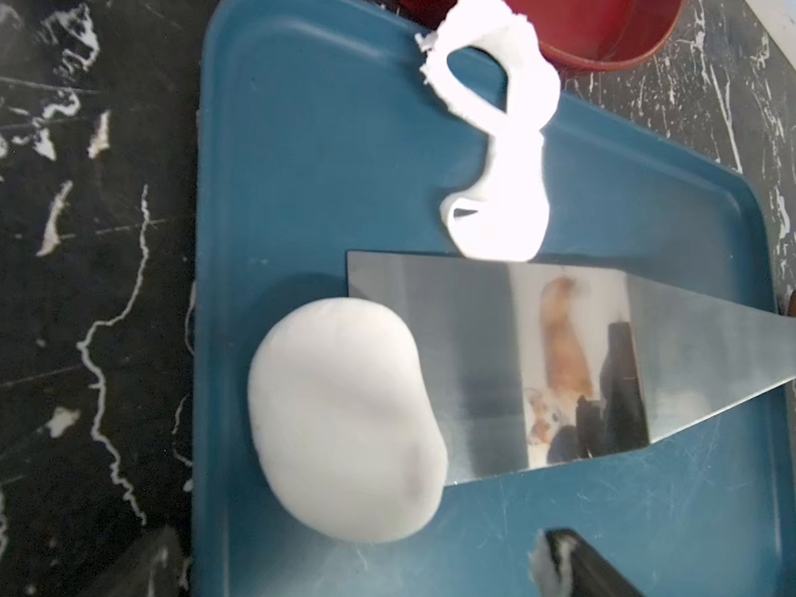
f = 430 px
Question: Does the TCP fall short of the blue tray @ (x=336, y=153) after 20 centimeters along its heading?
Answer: nope

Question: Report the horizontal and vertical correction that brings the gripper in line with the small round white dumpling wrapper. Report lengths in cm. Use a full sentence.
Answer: Lining the jaws up with the small round white dumpling wrapper requires a translation of 0.4 centimeters left and 0.3 centimeters up.

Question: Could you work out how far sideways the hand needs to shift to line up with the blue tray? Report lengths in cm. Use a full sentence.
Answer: In the left-right direction, the blue tray is displaced from the claw by 0.9 centimeters left.

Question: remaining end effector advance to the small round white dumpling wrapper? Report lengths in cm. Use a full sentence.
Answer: Looking down the gripper's axis, the fingertips are behind the small round white dumpling wrapper by 2.9 centimeters.

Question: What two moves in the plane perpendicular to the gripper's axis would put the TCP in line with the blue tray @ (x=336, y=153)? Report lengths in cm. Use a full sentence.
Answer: To line the gripper up with the blue tray @ (x=336, y=153) in its own frame, it should move 0.9 centimeters left and 6.8 centimeters up.

